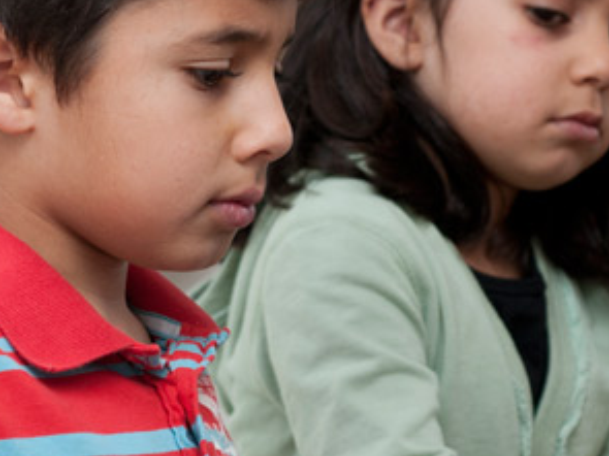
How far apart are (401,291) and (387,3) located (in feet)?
0.92

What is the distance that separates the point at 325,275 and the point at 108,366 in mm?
380

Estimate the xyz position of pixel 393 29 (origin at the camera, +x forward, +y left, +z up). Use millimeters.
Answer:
(1553, -72, 161)

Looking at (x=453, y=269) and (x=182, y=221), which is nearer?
(x=182, y=221)

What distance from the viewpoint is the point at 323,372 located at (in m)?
1.33

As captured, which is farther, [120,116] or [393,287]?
[393,287]

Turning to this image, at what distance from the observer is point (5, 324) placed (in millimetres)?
945

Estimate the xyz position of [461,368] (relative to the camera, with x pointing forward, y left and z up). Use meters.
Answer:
(1.45, -0.12, -0.11)

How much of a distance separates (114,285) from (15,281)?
13cm

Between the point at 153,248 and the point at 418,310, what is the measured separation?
0.42 m

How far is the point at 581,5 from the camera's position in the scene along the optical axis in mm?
1485

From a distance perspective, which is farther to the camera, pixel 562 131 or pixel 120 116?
pixel 562 131

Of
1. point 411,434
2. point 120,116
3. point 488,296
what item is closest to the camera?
point 120,116

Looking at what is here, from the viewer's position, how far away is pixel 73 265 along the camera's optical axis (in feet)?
3.46

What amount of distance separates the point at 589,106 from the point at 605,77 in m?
0.03

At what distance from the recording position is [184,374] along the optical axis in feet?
3.45

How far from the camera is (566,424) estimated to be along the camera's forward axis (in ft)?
5.02

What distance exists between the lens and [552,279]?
159 centimetres

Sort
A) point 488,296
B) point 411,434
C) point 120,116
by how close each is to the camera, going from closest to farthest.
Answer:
point 120,116
point 411,434
point 488,296

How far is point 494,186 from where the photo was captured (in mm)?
1559

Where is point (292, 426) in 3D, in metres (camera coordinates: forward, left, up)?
(1.37, 0.01, -0.14)

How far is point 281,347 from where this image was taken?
1368 mm

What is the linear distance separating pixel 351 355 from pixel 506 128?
0.26m
